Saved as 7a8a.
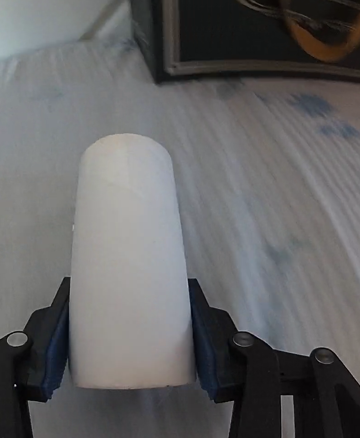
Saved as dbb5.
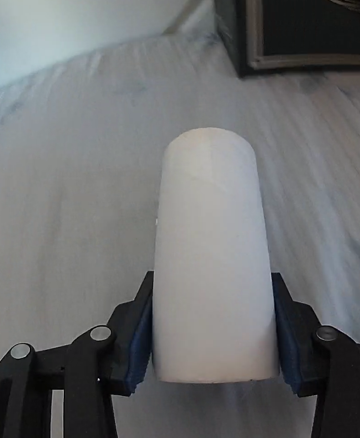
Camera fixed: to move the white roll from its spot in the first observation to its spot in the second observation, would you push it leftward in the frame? no
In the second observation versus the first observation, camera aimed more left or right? left
